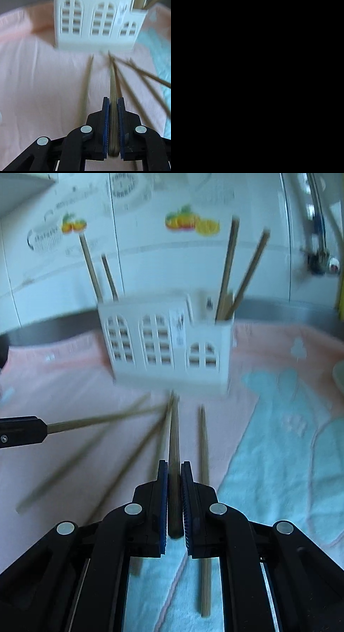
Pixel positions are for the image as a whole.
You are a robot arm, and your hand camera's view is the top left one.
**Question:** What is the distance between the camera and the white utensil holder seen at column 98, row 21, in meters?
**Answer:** I'd estimate 0.249 meters.

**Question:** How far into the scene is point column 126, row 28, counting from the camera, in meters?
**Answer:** Roughly 0.270 meters.

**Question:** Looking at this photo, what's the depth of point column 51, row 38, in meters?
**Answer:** Somewhere near 0.328 meters.

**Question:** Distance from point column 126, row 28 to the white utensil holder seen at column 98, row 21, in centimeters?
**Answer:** approx 6.6 centimeters

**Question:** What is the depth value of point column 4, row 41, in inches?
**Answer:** Its depth is about 12.0 inches.

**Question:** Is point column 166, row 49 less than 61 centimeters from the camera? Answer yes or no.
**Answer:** yes

